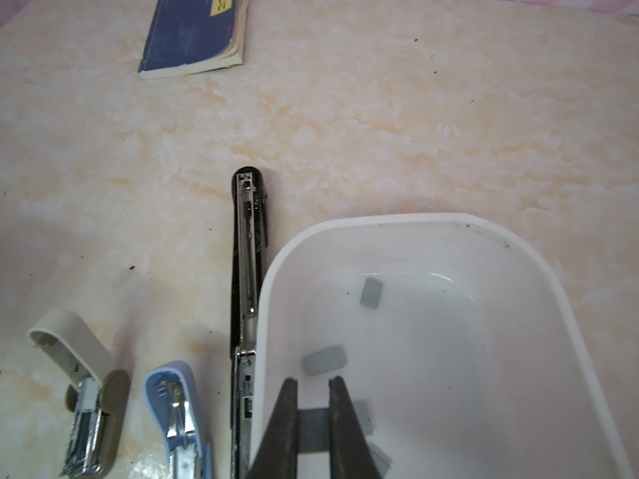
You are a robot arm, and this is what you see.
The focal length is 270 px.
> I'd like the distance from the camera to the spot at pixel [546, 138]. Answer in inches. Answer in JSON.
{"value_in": 10.3}
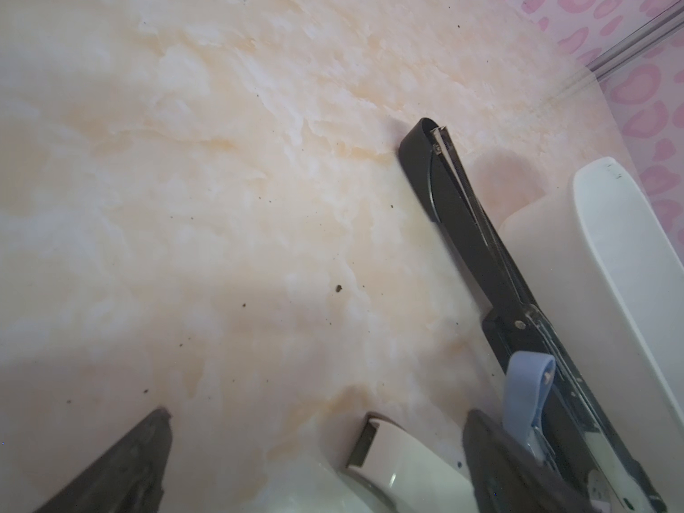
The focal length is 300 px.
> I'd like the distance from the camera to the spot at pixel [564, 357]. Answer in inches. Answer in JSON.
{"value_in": 8.4}
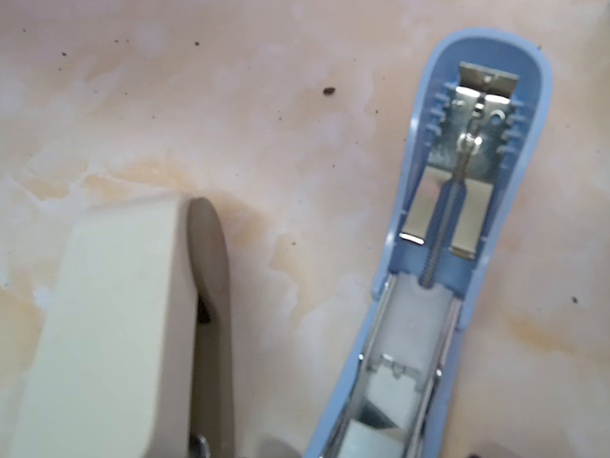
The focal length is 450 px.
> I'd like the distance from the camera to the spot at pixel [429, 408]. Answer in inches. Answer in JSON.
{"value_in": 3.9}
